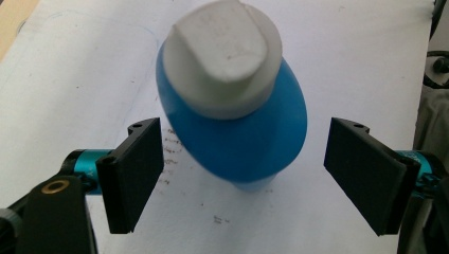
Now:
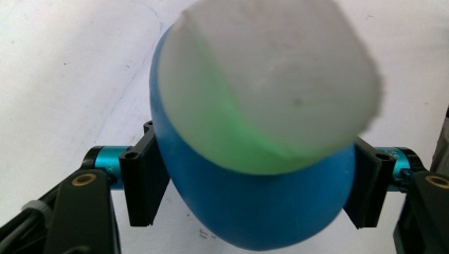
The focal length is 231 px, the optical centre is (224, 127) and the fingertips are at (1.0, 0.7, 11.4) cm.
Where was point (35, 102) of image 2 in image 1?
[56, 124]
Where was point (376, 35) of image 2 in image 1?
[349, 23]
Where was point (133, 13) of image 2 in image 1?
[132, 34]
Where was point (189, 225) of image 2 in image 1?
[203, 214]
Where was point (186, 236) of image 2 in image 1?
[202, 224]
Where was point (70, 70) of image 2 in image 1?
[83, 92]
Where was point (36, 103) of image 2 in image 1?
[57, 124]
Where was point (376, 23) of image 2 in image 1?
[348, 13]
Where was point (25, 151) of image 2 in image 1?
[53, 168]
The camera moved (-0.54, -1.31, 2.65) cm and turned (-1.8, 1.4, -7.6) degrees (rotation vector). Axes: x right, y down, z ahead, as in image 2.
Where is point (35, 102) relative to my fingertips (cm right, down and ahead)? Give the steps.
In image 1: (56, 124)
Lens distortion: small
Without the rotation = (56, 124) rotated by (1.8, -1.4, 7.6) degrees = (49, 94)
Disparity in x = 49 − 35 = 14 px
Pixels from centre = 49 − 224 = -175 px
Depth = (focal length × move right − pixels from centre × move ahead) / disparity = (231 × (-0.54) − (-175) × 2.65) / 14 = (-124.74 − (-463.75)) / 14 = 339.01 / 14 = 24.2 cm
Right of the camera ≈ -20.1 cm
Down from the camera ≈ -2.7 cm
Offset = (right, down, depth) − fingertips = (-20.1, -2.7, 24.2) − (1.0, 0.7, 11.4) = (-21.1, -3.4, 12.8) cm
Is that point where the fingertips would close? no
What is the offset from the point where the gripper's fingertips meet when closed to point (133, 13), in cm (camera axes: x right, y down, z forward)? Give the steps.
In image 1: (132, 34)
Lens distortion: small
Without the rotation = (132, 34) rotated by (1.8, -1.4, 7.6) degrees = (138, 12)
Disparity in x = 138 − 133 = 5 px, too small to triangulate
Depth ≈ 26.4 cm
Right of the camera ≈ -10.5 cm
Down from the camera ≈ -13.2 cm
Offset = (right, down, depth) − fingertips = (-10.5, -13.2, 26.4) − (1.0, 0.7, 11.4) = (-11.5, -13.9, 15.0) cm
Is that point where the fingertips would close? no
